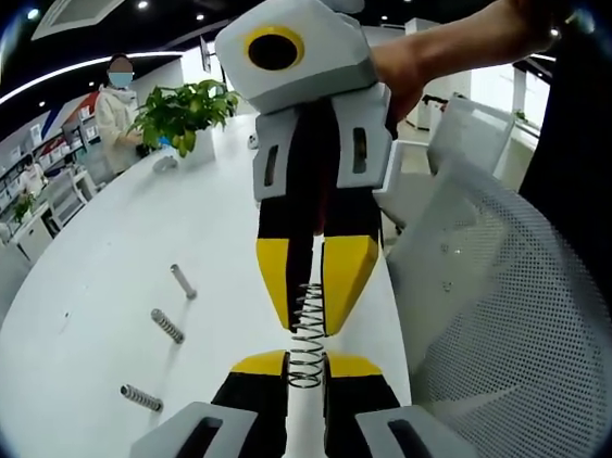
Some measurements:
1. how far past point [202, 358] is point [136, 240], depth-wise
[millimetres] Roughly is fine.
roughly 203 mm
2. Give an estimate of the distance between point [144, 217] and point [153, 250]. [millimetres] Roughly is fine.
roughly 185 mm
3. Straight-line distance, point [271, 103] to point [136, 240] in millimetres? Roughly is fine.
roughly 472 mm
